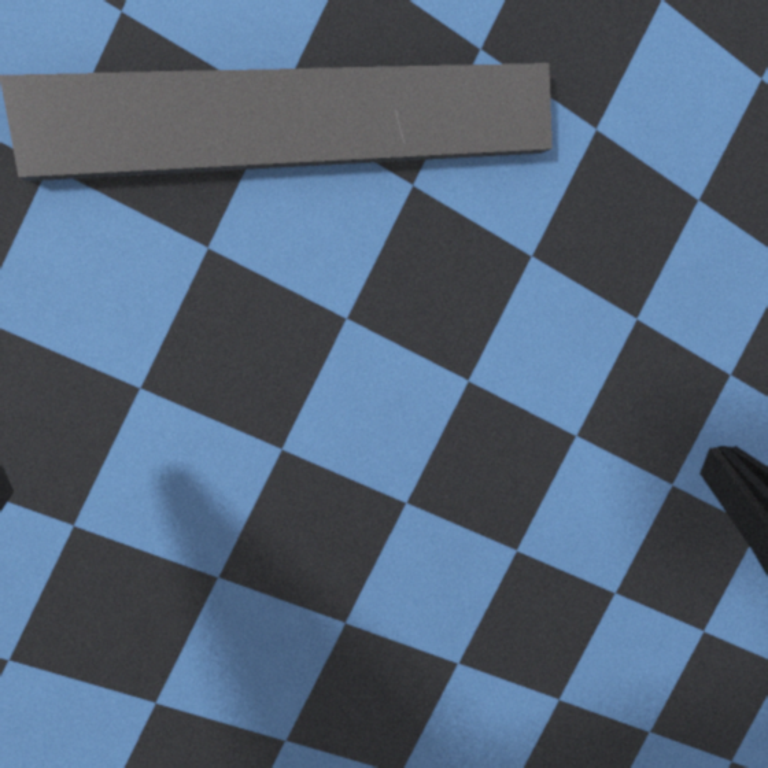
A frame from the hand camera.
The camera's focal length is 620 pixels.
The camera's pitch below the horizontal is 74 deg.
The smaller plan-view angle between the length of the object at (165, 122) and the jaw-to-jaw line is 4 deg.
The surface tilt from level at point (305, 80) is 0 deg.
